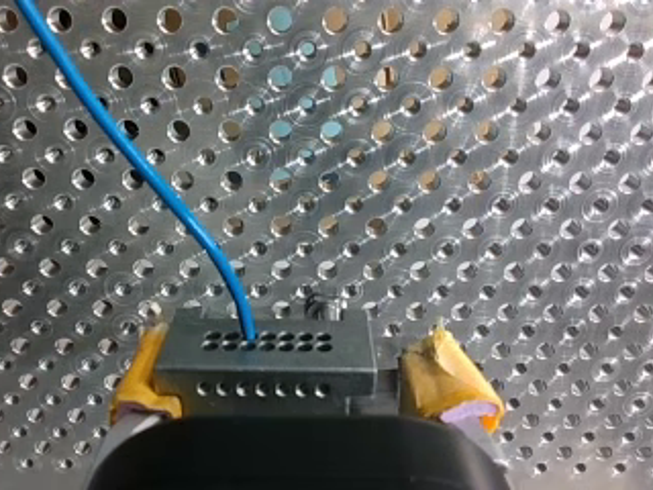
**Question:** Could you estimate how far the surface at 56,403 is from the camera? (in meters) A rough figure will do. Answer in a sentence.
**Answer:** The surface at 56,403 sits 0.30 meters from the camera.

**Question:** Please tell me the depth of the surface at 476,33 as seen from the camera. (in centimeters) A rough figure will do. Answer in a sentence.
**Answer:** Measured from the camera, the surface at 476,33 is 23 centimeters away.

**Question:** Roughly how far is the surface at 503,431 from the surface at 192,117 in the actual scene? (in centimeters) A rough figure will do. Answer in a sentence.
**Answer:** From the surface at 503,431 to the surface at 192,117 it is 21 centimeters.

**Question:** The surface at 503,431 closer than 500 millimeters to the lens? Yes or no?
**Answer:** yes

